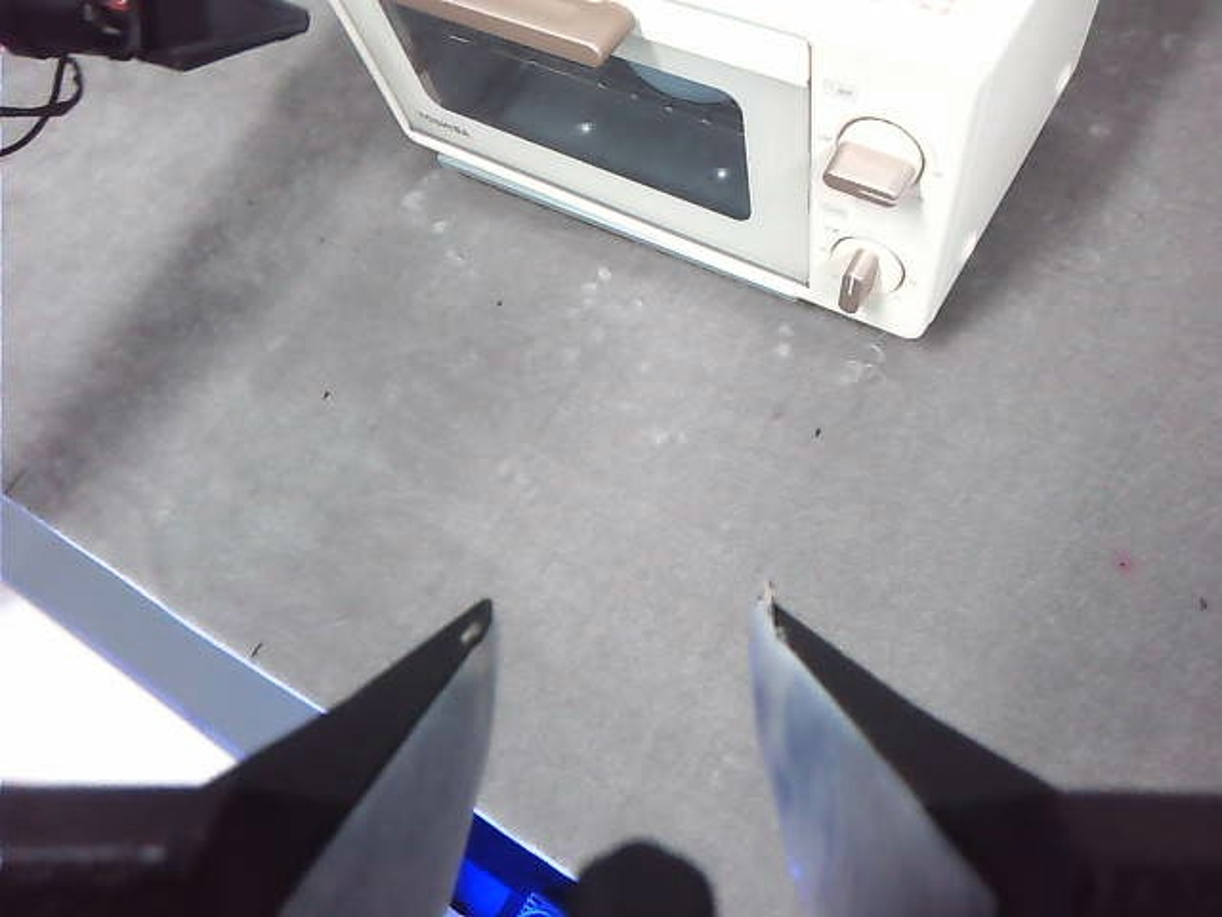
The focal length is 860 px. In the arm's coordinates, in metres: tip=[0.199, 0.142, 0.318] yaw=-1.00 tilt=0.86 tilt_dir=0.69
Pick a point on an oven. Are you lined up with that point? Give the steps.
Oven: at (764, 117)
Where the gripper would land if lowered straight down: (711, 813)
Offset right in the image ≈ 0.041 m
Offset up in the image ≈ 0.265 m
Image right, in the arm's axes = (cos(yaw), sin(yaw)) = (cos(-1.00), sin(-1.00)) = (0.540, -0.841)
Image up, in the arm's axes = (-sin(yaw), cos(yaw)) = (0.841, 0.540)
Move = offset right × image right + offset up × image up = 0.041 × (0.540, -0.841) + 0.265 × (0.841, 0.540) = (0.245, 0.109) m
Goal = tip + move = (0.199, 0.142) + (0.245, 0.109) = (0.444, 0.251) m
Distance to move = √(0.245² + 0.109²) = 0.268 m
Lined up (within 0.02 m)? 0.268 ≥ 0.02, so no
